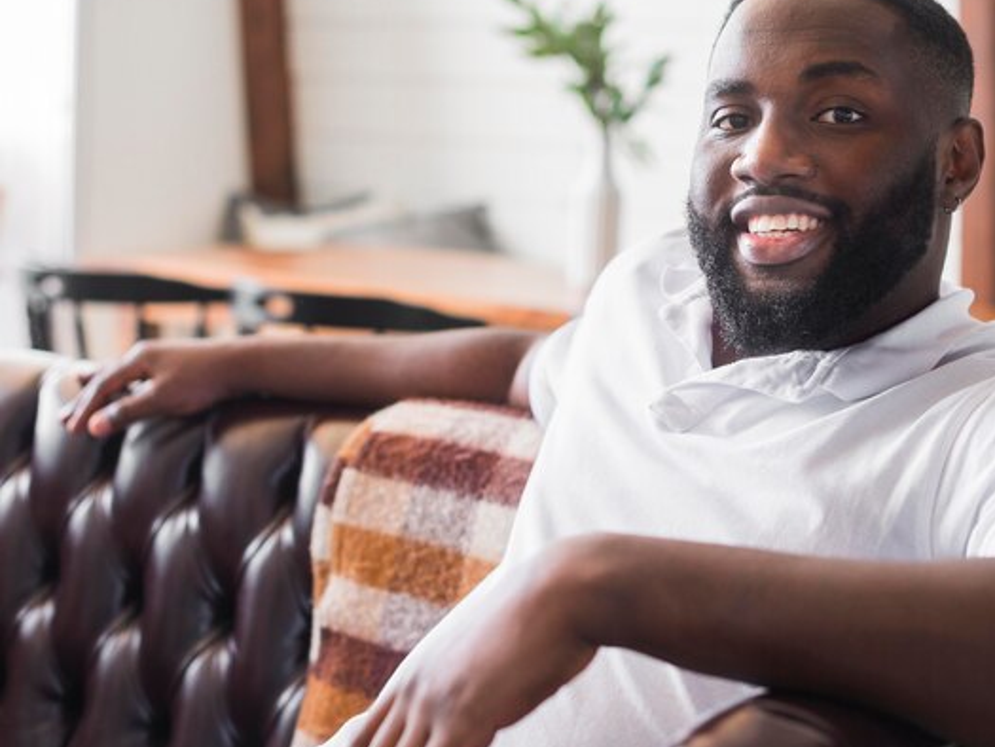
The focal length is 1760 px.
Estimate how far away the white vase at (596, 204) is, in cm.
358.4
